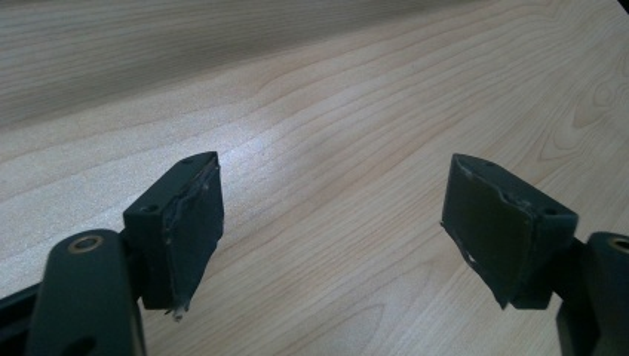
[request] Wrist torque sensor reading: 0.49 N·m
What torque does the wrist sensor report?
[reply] 0.49 N·m
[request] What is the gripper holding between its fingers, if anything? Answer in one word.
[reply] Nothing
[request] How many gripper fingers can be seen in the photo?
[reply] Two fingers
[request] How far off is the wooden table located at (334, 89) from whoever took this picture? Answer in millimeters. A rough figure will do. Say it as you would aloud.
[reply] one hundred eighty-eight millimetres
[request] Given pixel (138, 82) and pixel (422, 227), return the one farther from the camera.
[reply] pixel (422, 227)
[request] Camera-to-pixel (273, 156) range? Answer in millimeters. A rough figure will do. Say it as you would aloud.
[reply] one hundred fifty-nine millimetres
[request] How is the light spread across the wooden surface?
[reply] It is uneven, with a bright patch of glare left of centre and a darker area along the top.
